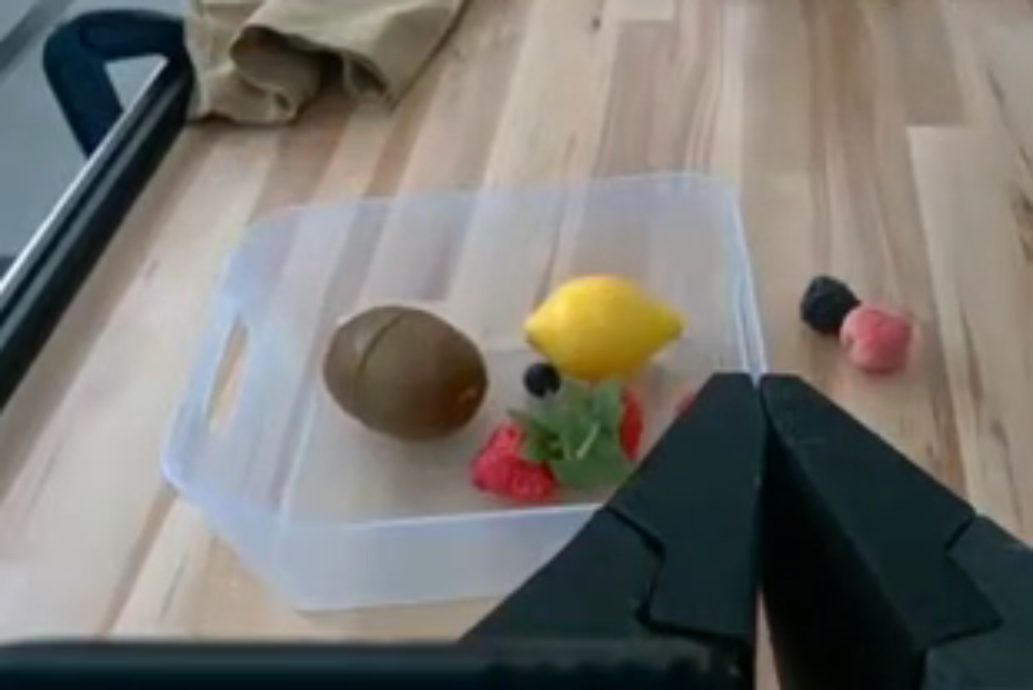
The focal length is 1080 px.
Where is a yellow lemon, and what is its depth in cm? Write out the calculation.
Location: (604, 328)
Edge pixels: (560, 285), (643, 368)
Span in the image = √((643 - 560)² + (368 - 285)²) = 117 px
Physical span ≈ 4.7 cm
Depth = focal length · physical span / span in the image = 1080 · 4.7 / 117 = 43.4 cm
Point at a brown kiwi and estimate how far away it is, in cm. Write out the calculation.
Location: (404, 361)
Edge pixels: (324, 373), (484, 373)
Span in the image = 484 - 324 = 160 px
Physical span ≈ 6.1 cm
Depth = focal length · physical span / span in the image = 1080 · 6.1 / 160 = 41.2 cm
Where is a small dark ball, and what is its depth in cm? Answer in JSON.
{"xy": [824, 301], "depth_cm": 46.2}
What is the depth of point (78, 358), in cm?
47.5
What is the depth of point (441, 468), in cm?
42.3
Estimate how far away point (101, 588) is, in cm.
39.2
